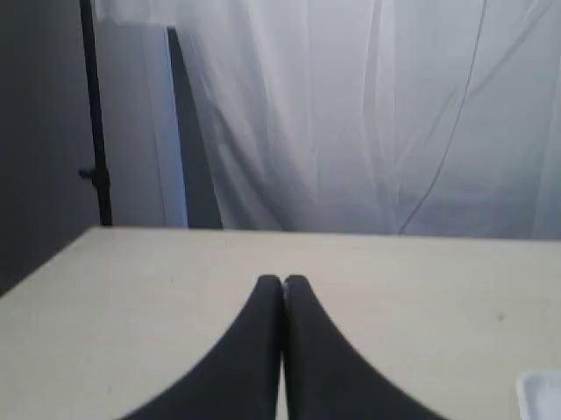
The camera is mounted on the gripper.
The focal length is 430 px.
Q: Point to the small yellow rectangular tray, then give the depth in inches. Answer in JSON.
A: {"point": null, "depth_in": null}
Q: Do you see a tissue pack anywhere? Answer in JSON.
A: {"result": false}
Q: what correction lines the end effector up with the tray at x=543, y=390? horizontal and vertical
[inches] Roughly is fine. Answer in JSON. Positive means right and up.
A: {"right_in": 9, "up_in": -9}
